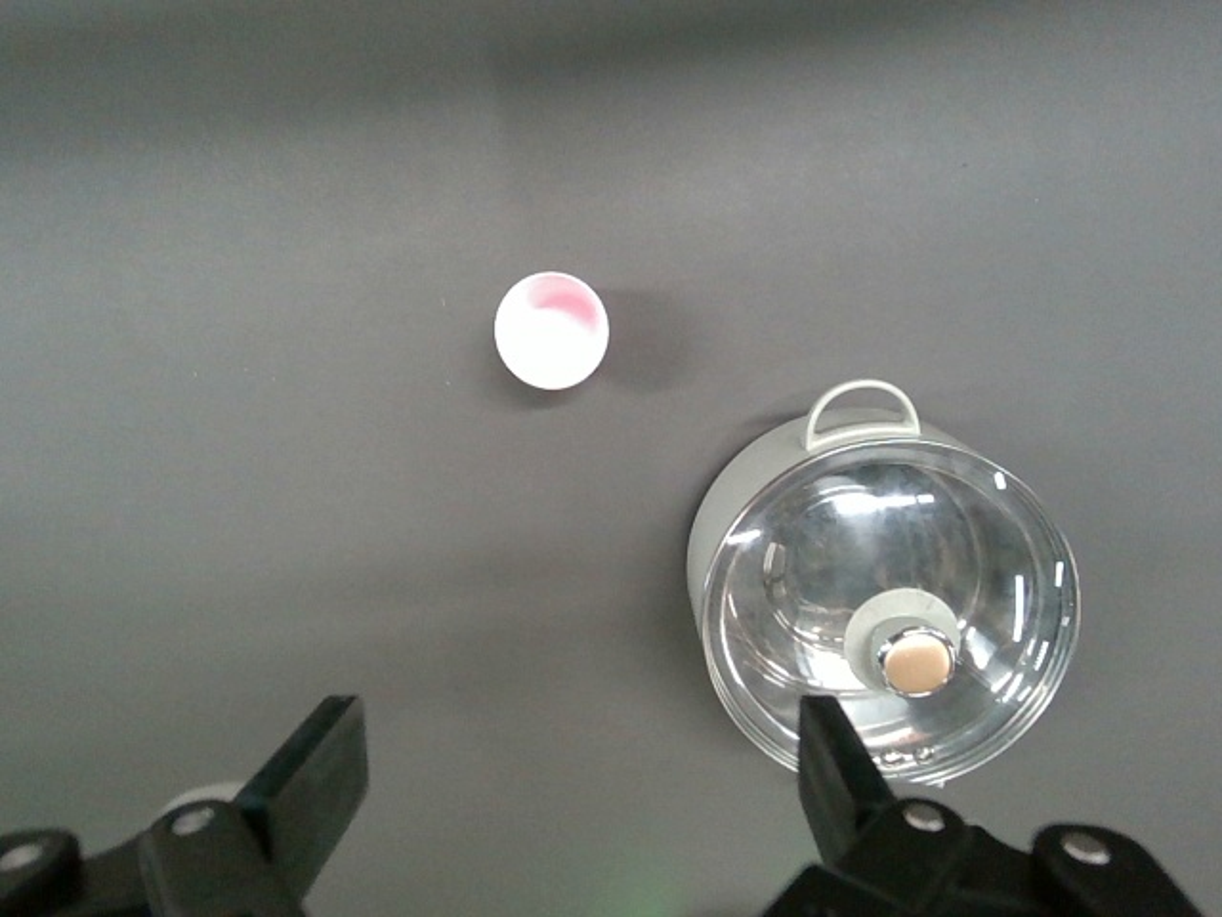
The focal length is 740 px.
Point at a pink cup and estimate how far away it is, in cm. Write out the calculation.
Pixel: (552, 331)
Edges: (551, 272), (551, 390)
Size in the image = 390 - 272 = 118 px
True size ≈ 8.0 cm
Depth = focal length · true size / size in the image = 740 · 8.0 / 118 = 50.2 cm
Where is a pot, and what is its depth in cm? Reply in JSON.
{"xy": [877, 614], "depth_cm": 43.6}
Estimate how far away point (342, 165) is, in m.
0.556
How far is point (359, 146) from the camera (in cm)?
55.3
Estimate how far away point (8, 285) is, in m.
0.584
